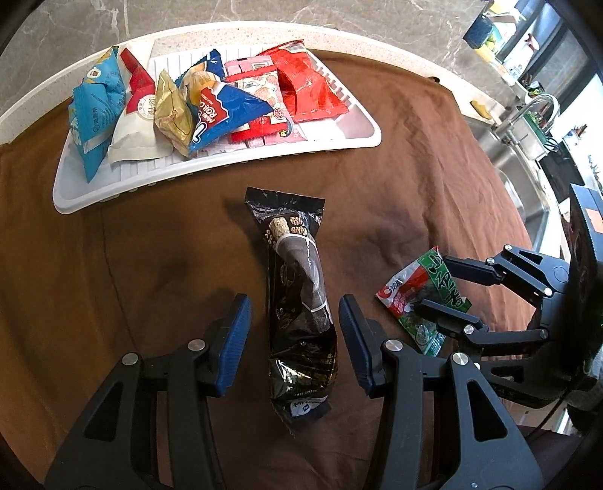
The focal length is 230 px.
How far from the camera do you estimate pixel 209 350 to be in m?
0.074

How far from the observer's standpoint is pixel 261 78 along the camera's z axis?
0.502ft

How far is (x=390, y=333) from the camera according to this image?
150 mm

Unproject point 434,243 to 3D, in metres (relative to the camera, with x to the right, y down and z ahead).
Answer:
(0.131, 0.000, 0.191)

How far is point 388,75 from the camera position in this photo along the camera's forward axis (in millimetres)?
306

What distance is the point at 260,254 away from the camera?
14.8 centimetres

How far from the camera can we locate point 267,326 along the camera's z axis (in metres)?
0.133

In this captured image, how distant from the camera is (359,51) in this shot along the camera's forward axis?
0.268m

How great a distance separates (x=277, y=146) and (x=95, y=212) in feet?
0.470

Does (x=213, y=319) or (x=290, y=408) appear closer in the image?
(x=290, y=408)

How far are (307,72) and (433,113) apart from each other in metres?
0.263

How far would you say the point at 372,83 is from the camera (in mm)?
280

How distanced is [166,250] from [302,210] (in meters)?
0.089

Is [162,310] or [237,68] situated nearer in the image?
[162,310]

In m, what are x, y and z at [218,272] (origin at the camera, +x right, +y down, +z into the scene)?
(-0.047, 0.018, 0.137)

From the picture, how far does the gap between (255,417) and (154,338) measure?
7.7 cm

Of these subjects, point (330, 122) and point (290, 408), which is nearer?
point (290, 408)

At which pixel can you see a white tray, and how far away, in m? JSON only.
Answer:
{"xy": [339, 132], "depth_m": 0.210}

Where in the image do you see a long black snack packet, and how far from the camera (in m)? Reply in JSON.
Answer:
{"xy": [301, 301], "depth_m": 0.111}
